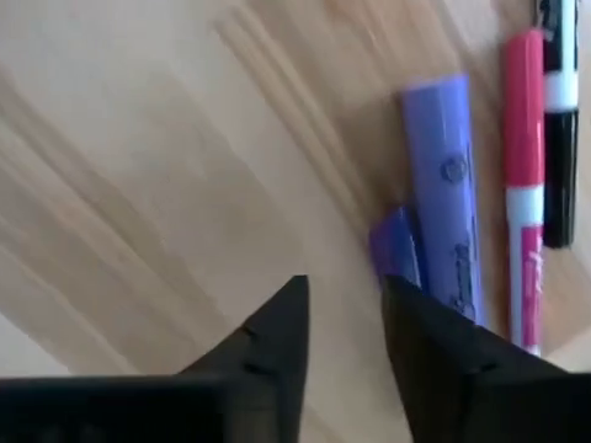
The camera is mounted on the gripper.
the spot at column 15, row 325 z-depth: 0.127 m
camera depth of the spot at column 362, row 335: 0.143 m
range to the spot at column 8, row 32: 0.106 m
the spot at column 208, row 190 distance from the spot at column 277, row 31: 0.050 m
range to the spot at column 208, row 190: 0.123 m
